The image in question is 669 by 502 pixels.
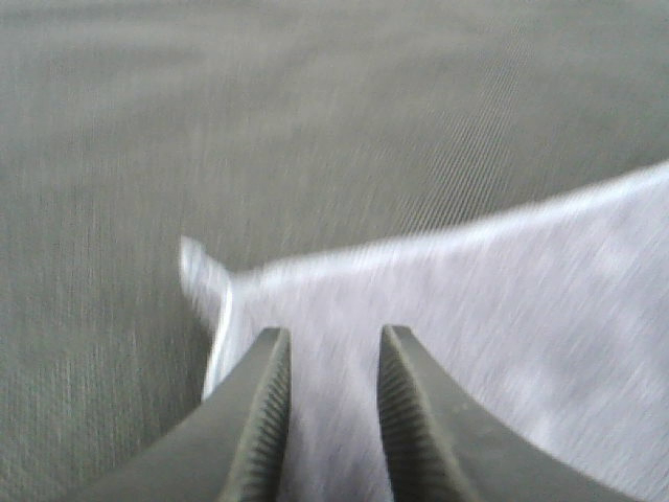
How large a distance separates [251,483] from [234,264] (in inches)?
4.38

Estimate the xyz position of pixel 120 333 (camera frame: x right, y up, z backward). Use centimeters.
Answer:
(-6.3, -3.1, -15.4)

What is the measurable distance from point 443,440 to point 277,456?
41mm

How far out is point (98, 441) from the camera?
0.130 m

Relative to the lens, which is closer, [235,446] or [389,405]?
[235,446]

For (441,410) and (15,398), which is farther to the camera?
(15,398)

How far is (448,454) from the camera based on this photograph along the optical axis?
6.9 centimetres

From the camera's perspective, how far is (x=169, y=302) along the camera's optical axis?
0.533 ft

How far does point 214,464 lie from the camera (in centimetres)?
6.7

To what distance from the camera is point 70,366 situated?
145mm

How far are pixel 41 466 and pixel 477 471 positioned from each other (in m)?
0.109

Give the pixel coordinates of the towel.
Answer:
[502,346]

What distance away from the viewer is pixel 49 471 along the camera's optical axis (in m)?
0.124

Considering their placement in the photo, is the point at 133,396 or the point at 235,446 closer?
the point at 235,446

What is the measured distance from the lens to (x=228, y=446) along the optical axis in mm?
71

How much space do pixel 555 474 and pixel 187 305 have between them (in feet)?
0.400

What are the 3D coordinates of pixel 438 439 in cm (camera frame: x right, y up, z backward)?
(1.5, -3.0, -7.3)

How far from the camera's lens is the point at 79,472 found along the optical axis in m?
0.124
